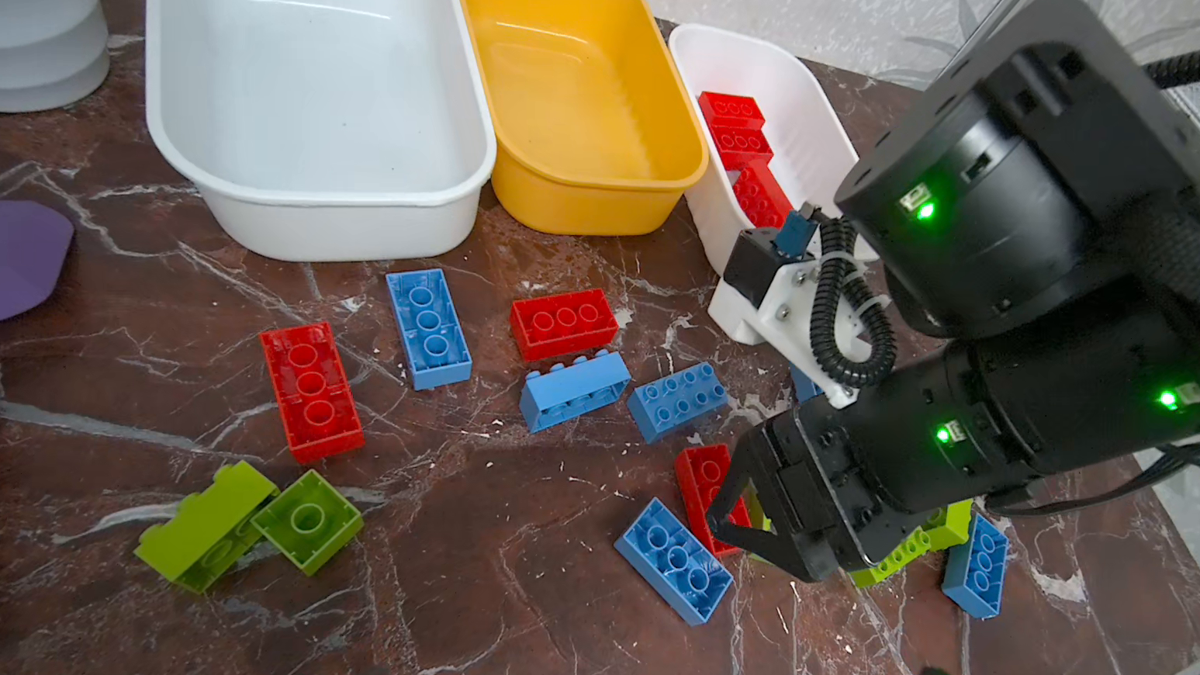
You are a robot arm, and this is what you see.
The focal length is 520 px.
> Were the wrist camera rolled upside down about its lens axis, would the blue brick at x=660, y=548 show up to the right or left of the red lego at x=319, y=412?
left
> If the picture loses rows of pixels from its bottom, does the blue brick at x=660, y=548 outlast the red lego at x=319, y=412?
no
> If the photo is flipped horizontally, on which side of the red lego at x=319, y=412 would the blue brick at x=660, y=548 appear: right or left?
left
